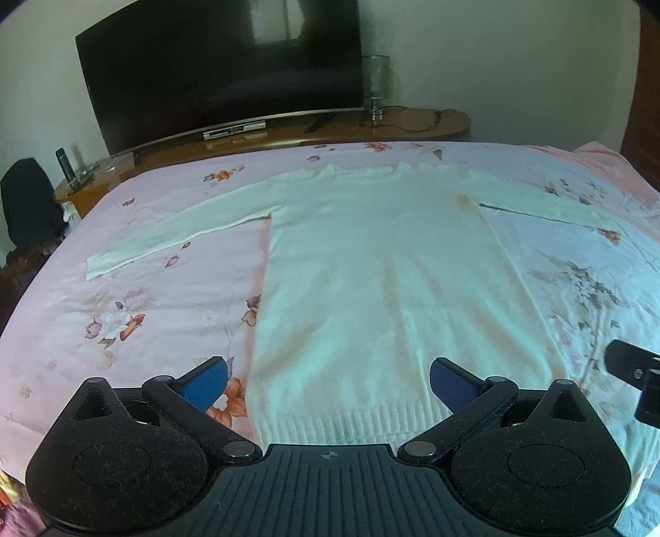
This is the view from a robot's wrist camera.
Work out how far the black curved television at (223, 70) is from the camera's viewpoint. (Unit: m) A rough figure will do. Answer: 0.92
From the camera, how far is the spot at pixel (361, 399)? (Unit: m) A rough figure will do. Answer: 0.29
What's the z-distance of the silver set-top box at (234, 128) from the camera? (Unit: m) A rough figure will do. Answer: 1.11
So how far away from us is the spot at pixel (122, 234) in this picture? (Unit: m) A rough figure will do. Answer: 0.53
does the spot at pixel (441, 161) exceed 0.3 m in distance from the camera
Return a boolean. Answer: True
